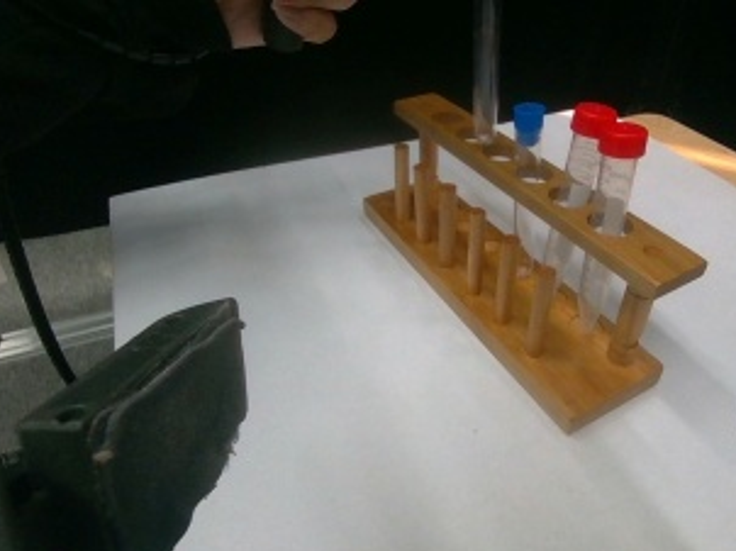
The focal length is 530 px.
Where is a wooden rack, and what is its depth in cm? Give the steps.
Position in the image: (583, 371)
Endpoints: (473, 328), (566, 176)
Size in pixels = sqrt((566 - 473)**2 + (328 - 176)**2) = 178 px
True size ~ 10.1 cm
Distance = focal length * true size / size in pixels = 530 * 10.1 / 178 = 30.1 cm
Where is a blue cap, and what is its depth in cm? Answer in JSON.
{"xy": [530, 110], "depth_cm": 28.1}
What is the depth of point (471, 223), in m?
0.300
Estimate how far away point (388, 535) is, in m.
0.229
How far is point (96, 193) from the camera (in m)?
1.254
